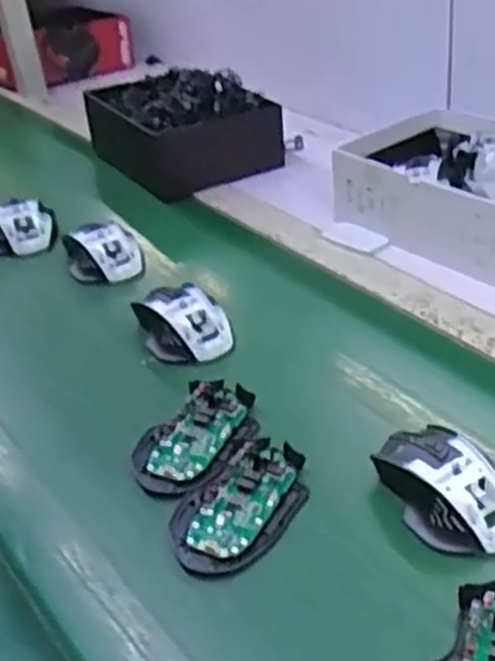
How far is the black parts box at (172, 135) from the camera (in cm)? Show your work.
Opposite edges: (90, 135), (283, 135)
Physical span: about 26.0 cm
Span in the image = 283 - 90 = 193 px
Focal length: about 790 px
Depth = focal length * physical span / span in the image = 790 * 26.0 / 193 = 106.4 cm
